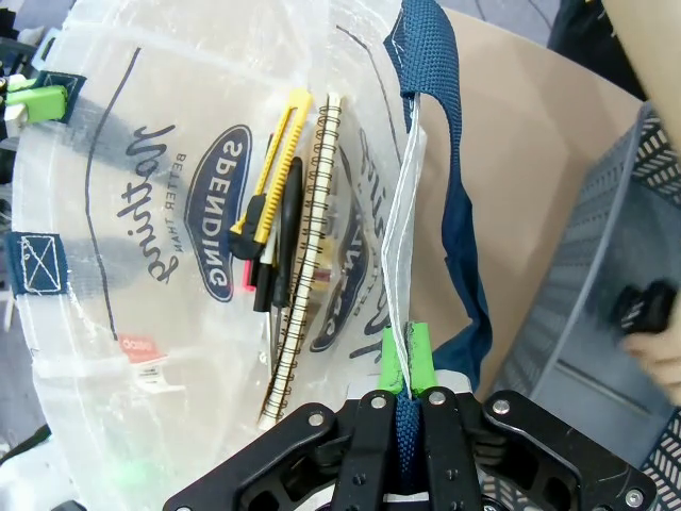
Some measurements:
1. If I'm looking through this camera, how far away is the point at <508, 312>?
34.1 cm
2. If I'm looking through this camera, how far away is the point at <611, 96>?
32.6 cm
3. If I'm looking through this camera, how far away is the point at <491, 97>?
34.2 cm
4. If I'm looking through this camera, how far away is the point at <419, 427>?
10.0 cm
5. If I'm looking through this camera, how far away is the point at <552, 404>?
32.8 cm
